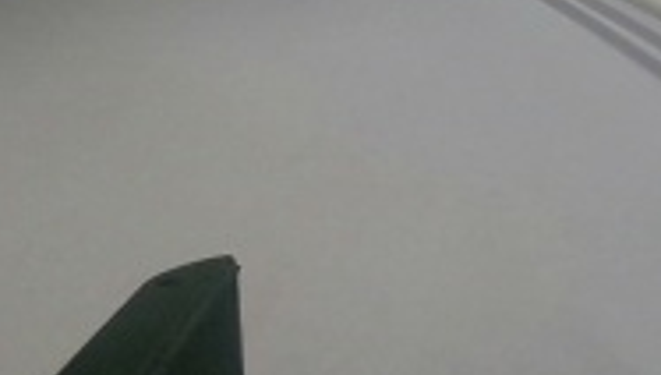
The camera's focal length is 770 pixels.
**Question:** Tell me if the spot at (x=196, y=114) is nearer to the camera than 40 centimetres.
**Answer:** Yes.

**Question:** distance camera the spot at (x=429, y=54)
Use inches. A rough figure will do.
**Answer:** 10 inches.

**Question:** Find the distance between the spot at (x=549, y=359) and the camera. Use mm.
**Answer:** 166 millimetres.

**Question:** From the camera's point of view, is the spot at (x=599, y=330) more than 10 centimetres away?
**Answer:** Yes.

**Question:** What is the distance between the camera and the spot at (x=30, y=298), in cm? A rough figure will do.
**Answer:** 19 centimetres.

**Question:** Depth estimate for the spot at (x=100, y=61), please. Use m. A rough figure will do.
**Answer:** 0.27 metres.

